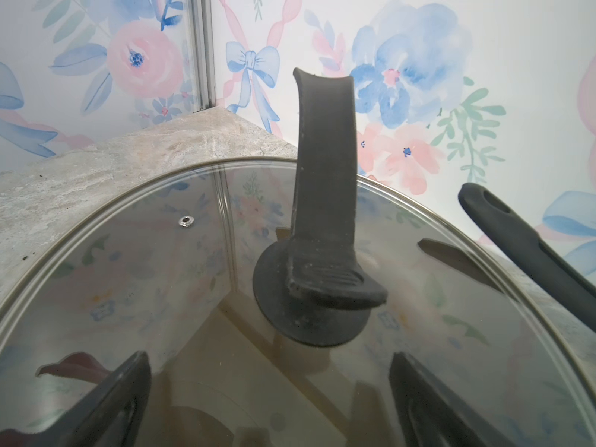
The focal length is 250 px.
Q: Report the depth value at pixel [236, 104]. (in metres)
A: About 0.554 m
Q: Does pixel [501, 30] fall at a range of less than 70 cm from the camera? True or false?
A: True
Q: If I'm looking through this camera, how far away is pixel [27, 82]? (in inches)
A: About 13.3 in
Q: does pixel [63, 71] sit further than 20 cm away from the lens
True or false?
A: True
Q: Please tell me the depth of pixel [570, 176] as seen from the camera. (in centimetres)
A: About 31.2 cm
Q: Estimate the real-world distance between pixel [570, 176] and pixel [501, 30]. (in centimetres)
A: About 17.0 cm
